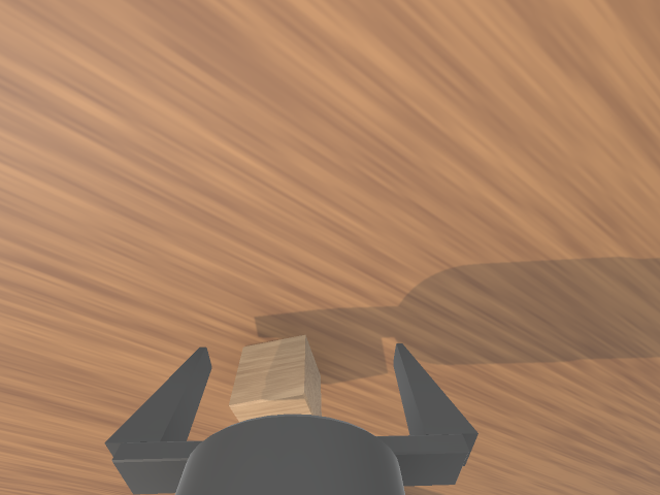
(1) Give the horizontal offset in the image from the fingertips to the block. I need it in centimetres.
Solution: Left by 1.2 centimetres
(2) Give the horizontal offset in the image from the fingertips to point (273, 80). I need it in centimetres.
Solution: Left by 0.6 centimetres
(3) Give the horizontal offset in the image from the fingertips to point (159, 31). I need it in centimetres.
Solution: Left by 4.1 centimetres
